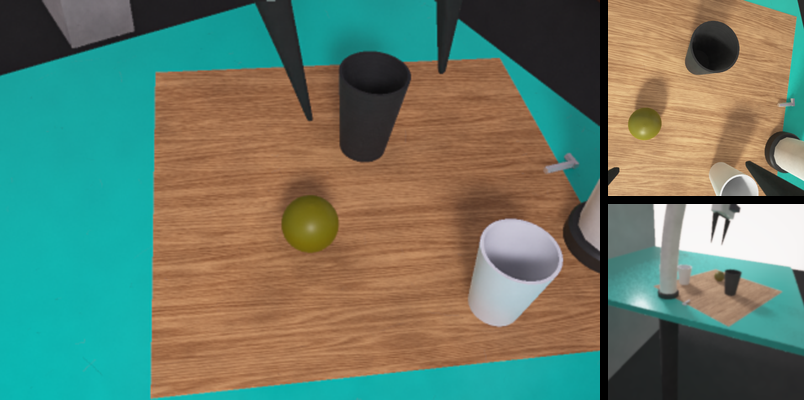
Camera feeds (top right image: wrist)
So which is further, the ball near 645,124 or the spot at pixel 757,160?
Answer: The spot at pixel 757,160
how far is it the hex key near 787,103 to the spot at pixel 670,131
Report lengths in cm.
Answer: 27.1 centimetres
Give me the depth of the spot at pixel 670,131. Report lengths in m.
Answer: 0.333 metres
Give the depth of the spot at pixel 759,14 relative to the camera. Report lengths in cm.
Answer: 39.3 centimetres
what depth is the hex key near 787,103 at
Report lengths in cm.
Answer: 40.5 centimetres
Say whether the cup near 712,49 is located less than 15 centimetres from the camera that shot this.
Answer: No
